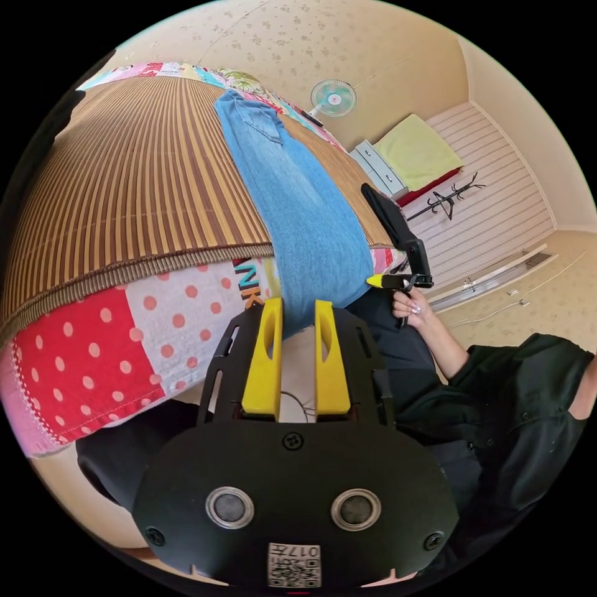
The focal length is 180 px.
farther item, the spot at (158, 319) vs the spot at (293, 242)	the spot at (293, 242)
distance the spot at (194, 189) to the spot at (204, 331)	155 mm
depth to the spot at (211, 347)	144 mm
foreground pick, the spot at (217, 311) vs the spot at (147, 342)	the spot at (147, 342)
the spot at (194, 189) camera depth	149 mm
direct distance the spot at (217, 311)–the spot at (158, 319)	52 mm
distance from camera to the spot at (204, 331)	138 mm
